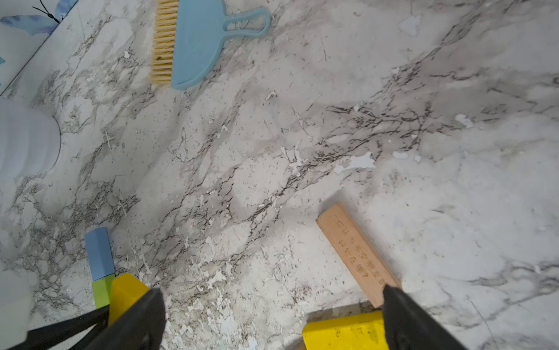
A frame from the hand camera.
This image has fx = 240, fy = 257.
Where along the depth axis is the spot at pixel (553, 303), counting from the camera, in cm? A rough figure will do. 17 centimetres
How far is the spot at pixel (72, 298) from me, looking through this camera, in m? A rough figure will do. 0.36 metres
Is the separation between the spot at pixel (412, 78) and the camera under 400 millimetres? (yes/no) Yes
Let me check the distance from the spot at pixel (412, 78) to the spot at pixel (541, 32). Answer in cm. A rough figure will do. 8 centimetres
